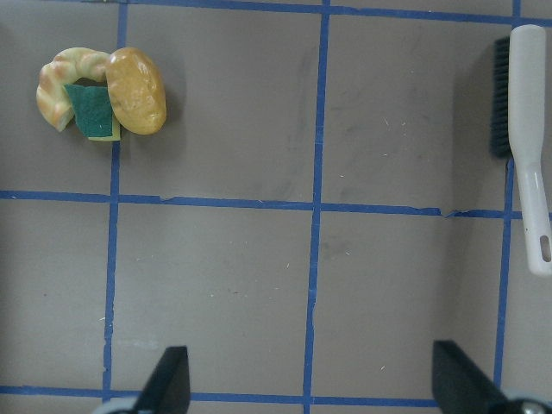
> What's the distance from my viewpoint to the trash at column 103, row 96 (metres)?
0.451 m
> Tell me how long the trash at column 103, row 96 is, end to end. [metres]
0.064 m
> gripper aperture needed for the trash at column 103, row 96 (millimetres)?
45 mm
